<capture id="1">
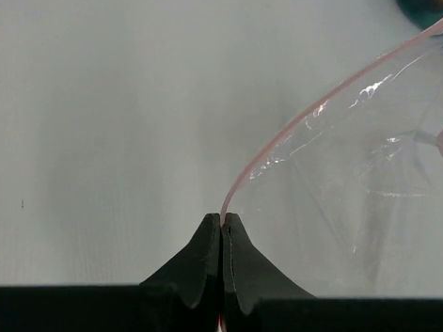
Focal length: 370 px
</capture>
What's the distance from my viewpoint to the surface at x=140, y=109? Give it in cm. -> About 30.9cm.
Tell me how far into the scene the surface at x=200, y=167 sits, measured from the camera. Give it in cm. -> About 32.0cm.
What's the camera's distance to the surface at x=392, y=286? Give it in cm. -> About 37.6cm.
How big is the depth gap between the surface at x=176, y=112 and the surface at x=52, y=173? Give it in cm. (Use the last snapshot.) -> About 4.4cm.
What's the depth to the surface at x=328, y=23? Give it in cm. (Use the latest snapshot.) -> About 39.9cm.
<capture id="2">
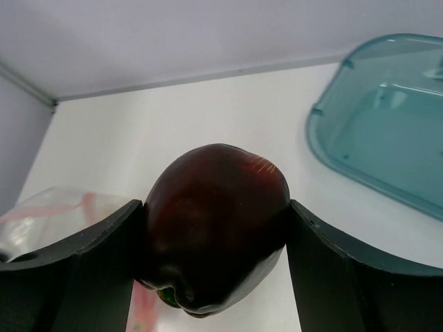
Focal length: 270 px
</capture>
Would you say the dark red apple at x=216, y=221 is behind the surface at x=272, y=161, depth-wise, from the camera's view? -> Nope.
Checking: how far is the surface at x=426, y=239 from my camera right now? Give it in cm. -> About 36.4cm.
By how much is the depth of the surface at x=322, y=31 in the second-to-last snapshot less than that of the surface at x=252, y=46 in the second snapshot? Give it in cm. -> 16.8cm.
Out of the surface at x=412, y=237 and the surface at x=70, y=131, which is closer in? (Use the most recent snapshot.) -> The surface at x=412, y=237.
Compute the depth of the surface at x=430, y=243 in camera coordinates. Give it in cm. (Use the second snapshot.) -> About 36.1cm.
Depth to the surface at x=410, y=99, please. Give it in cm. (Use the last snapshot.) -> About 44.6cm.
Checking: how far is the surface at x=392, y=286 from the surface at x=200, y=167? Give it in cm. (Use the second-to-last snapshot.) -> About 23.8cm.
